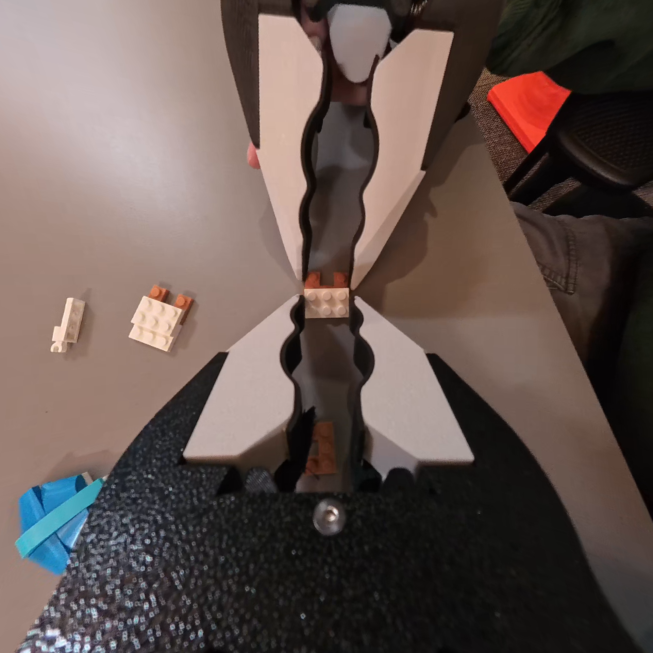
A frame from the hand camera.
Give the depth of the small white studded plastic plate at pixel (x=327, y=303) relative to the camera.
Approx. 150 mm
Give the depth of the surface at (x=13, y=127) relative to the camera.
Approx. 183 mm
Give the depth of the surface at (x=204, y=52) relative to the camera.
Approx. 191 mm
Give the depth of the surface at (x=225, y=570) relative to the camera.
Approx. 43 mm
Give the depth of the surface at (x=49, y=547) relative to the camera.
Approx. 124 mm
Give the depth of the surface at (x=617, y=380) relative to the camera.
Approx. 209 mm
